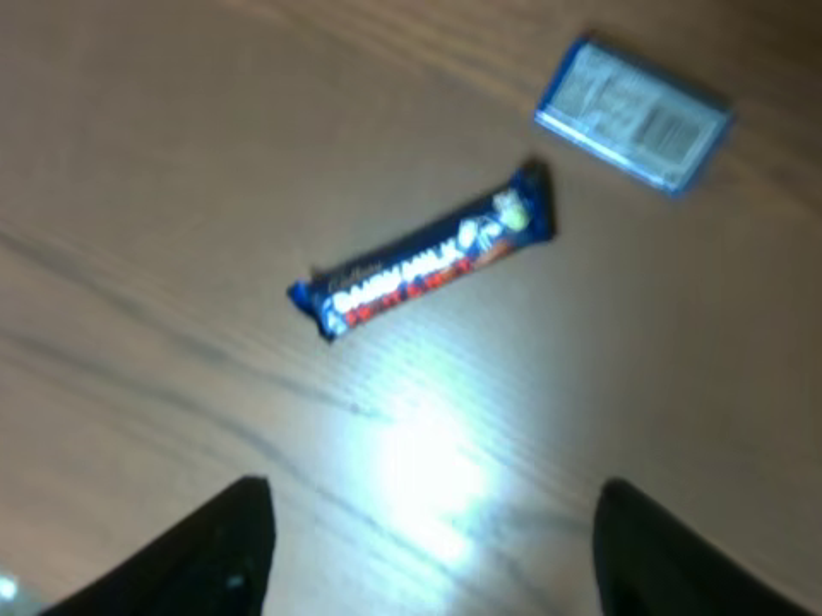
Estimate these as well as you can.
the blue packet at (636,117) camera depth (millimetres): 241
the blue packet at (636,117) horizontal side vs hand: right
EE-frame vertical error the blue packet at (636,117) (millimetres): up 41
